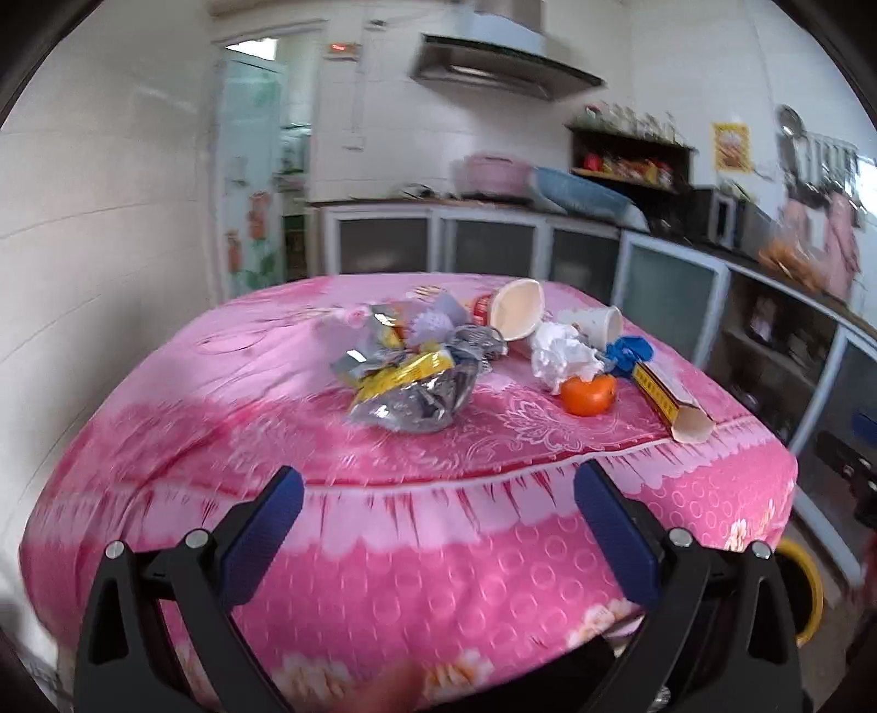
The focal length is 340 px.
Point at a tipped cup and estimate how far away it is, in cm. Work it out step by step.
Position in the image: (516, 316)
Edge pixels: (500, 288), (523, 338)
Apparent size = sqrt((523 - 500)^2 + (338 - 288)^2) = 55 px
True size ≈ 6.2 cm
Depth = focal length * true size / apparent size = 340 * 6.2 / 55 = 38.3 cm
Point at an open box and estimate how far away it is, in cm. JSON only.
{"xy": [672, 403], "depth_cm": 26.6}
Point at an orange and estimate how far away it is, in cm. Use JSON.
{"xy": [588, 394], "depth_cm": 29.4}
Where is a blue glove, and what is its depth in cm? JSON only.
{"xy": [631, 351], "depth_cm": 37.6}
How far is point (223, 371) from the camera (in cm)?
31.0
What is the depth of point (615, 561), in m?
0.07
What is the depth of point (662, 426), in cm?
27.8
